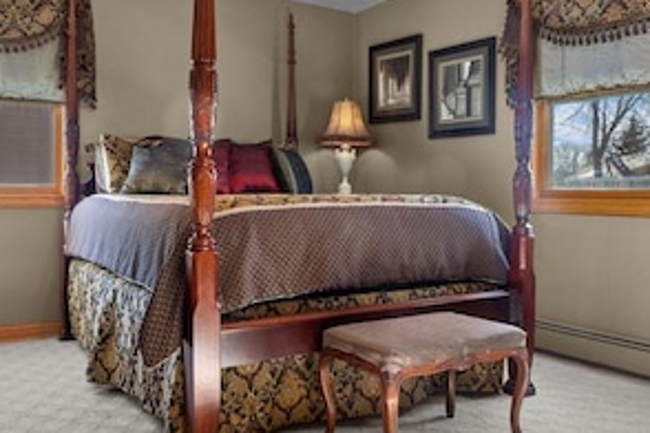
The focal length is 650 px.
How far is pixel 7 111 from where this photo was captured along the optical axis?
13.6ft

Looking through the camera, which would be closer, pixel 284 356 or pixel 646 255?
pixel 284 356

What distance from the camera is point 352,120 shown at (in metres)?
4.93

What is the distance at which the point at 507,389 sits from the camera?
3068mm

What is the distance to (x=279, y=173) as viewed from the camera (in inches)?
173

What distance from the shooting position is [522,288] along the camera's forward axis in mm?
3059

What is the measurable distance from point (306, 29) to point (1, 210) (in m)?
2.63

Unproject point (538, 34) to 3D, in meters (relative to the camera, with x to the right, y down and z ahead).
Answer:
(1.26, -1.07, 3.78)

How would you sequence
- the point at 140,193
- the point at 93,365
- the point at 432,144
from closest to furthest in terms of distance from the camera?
the point at 93,365
the point at 140,193
the point at 432,144

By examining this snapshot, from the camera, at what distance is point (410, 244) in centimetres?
273

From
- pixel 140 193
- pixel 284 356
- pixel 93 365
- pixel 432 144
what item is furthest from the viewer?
pixel 432 144

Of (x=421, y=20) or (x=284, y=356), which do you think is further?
(x=421, y=20)

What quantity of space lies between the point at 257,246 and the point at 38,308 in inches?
96.8

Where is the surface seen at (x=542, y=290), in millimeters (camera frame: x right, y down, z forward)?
(1315, 446, 3879)

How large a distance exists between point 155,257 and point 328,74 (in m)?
3.22

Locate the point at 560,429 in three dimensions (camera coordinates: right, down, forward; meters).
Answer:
(0.95, 0.86, 2.59)

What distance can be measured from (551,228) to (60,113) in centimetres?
320

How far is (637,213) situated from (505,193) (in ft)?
3.07

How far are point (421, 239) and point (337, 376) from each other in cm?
67

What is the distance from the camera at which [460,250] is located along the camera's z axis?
2.89 metres

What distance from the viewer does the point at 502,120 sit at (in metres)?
4.20

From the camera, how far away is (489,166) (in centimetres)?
430
